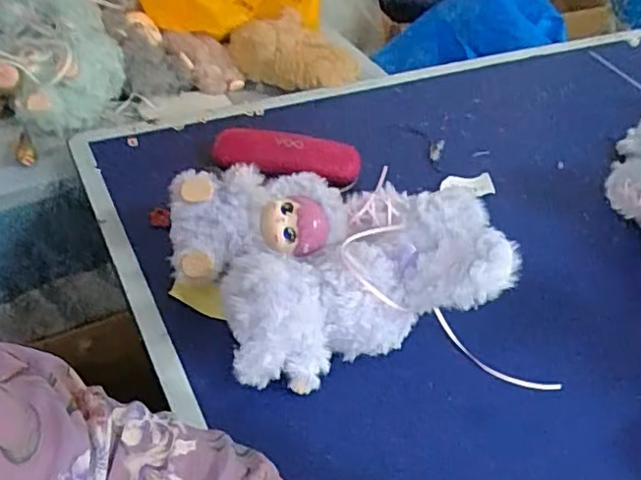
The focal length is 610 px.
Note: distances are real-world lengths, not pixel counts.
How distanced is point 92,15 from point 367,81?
13.20 inches

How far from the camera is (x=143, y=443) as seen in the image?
36.6 cm

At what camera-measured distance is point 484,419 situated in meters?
0.47

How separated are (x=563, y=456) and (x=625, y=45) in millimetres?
750

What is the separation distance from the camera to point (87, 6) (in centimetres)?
71.5

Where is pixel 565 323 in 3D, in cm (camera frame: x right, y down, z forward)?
(22.2, 7.5, 55.5)

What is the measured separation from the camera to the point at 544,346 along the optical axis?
0.53 meters

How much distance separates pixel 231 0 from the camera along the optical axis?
75.3 cm

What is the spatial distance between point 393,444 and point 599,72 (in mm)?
665

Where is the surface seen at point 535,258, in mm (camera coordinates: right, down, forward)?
(213, 18, 609)

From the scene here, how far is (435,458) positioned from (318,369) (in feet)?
0.35

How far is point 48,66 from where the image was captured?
67.1 cm

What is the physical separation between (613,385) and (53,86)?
622mm

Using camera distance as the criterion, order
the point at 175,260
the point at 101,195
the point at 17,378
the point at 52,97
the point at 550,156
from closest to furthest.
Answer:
1. the point at 17,378
2. the point at 175,260
3. the point at 101,195
4. the point at 52,97
5. the point at 550,156

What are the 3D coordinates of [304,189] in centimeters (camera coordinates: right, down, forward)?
(-1.4, -4.4, 53.5)

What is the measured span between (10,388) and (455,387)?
31.8 cm

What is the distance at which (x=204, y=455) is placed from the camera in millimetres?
365

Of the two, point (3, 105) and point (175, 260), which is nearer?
point (175, 260)

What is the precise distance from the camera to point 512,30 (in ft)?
3.65

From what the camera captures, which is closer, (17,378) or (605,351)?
(17,378)

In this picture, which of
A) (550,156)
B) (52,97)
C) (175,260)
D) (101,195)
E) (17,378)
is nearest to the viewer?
(17,378)

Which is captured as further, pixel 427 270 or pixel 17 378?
pixel 427 270

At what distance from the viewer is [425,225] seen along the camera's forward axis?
0.49 meters
